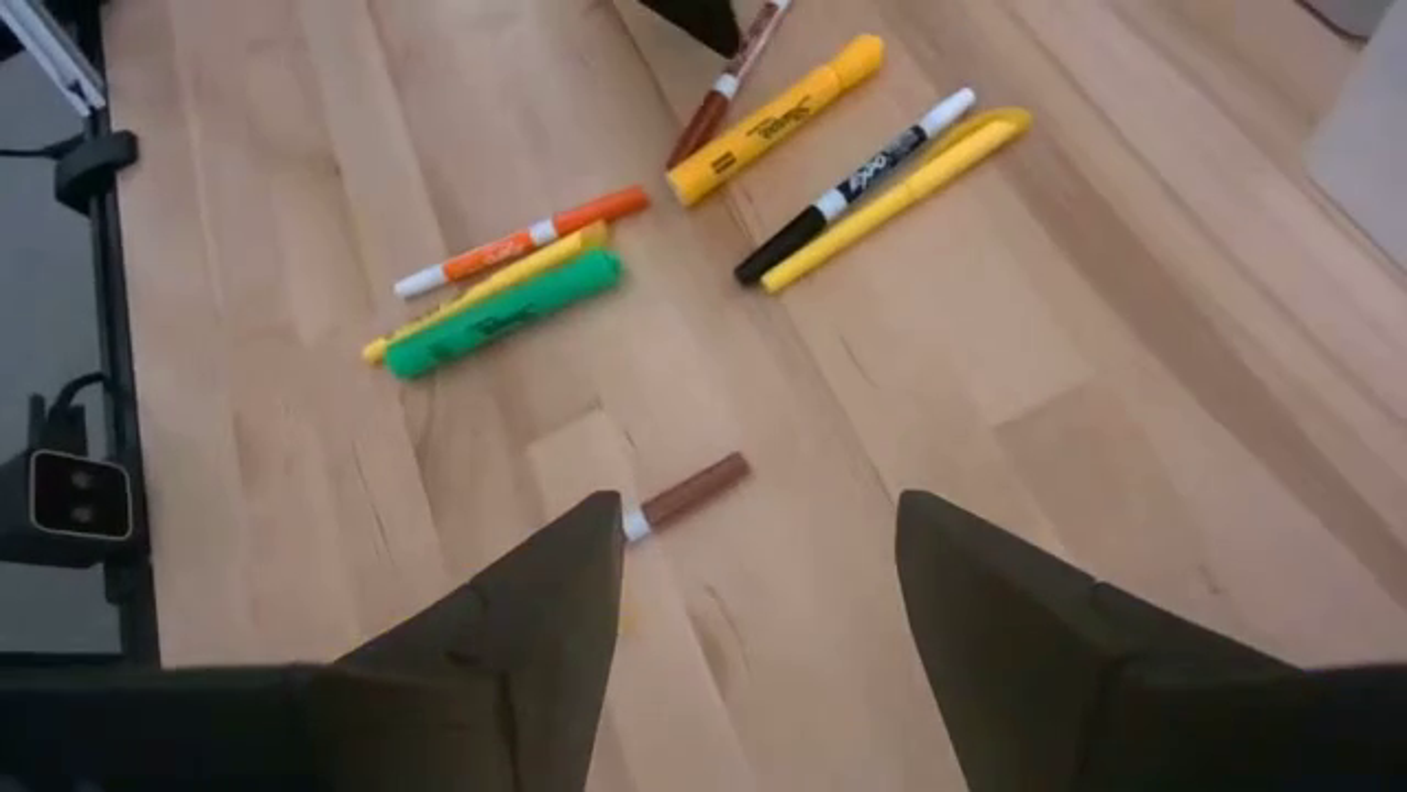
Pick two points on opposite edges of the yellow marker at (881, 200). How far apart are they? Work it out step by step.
True span ≈ 13.6 cm
Edge pixels: (763, 280), (1020, 108)
Apparent span = √((1020 - 763)² + (280 - 108)²) = 309 px
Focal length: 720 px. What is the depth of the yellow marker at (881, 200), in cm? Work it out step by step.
Depth = focal length × true span / apparent span = 720 × 13.6 / 309 = 31.7 cm
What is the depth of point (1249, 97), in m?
0.297
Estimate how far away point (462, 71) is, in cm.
41.4
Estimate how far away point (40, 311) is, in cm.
43.1
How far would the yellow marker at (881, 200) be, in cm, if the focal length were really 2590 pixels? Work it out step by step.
Depth = focal length × true span / apparent span = 2590 × 13.6 / 309 = 114.0 cm
